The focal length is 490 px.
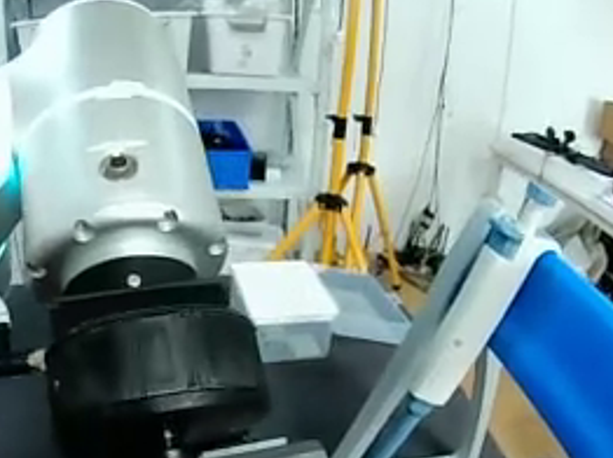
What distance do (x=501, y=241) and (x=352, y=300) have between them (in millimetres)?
444

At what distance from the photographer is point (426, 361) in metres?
0.287

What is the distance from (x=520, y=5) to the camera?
245.5 centimetres

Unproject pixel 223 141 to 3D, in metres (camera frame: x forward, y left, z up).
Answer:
(2.061, 0.335, 0.377)

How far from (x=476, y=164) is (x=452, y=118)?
12.74 inches

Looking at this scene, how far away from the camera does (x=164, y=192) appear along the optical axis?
0.199m

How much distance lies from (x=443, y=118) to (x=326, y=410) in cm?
232.8

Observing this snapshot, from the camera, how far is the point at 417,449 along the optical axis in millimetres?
461

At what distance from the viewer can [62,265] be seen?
186 mm

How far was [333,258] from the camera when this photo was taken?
2.194 m

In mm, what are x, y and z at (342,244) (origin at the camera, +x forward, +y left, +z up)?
(2258, -165, -65)

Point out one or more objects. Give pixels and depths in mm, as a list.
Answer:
- pipette (448,339): 276 mm

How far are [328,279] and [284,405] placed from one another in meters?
0.252

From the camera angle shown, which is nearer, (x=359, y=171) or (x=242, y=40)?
(x=242, y=40)

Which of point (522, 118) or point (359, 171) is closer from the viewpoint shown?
point (359, 171)

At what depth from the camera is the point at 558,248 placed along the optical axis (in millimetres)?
268

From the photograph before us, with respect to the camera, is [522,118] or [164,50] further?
[522,118]

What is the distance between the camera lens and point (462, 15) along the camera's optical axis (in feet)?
7.855
